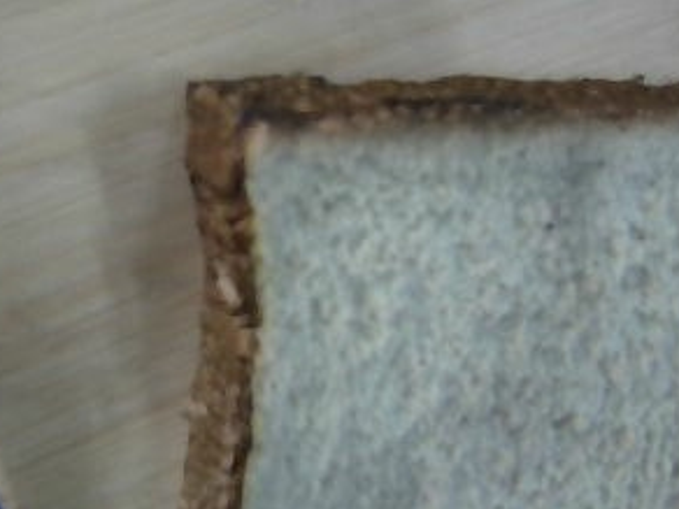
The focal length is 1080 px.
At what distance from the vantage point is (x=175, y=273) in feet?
0.484

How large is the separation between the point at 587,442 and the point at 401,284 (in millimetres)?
46

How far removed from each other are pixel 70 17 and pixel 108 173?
0.069 ft

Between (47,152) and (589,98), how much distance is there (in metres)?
0.075

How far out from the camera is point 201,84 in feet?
0.454

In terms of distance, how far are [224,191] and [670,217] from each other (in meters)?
0.069

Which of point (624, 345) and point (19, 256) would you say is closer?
point (19, 256)

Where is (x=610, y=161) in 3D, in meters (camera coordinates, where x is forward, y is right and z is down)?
(0.154, 0.037, -0.013)

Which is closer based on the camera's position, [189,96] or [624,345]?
[189,96]

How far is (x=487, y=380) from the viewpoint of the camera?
157mm

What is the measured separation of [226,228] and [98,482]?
0.045 metres

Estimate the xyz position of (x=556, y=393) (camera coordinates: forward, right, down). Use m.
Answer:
(0.164, 0.032, 0.020)

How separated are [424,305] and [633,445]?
0.049 meters

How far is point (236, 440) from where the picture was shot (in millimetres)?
142

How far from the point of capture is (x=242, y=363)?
0.139 metres

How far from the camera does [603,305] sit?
162 millimetres

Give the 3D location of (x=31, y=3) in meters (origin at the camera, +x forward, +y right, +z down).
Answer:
(0.127, -0.037, -0.031)

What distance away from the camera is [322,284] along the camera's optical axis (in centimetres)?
13.9

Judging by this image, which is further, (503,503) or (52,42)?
(503,503)

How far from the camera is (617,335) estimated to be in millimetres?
166

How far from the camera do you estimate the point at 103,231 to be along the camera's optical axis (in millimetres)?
141
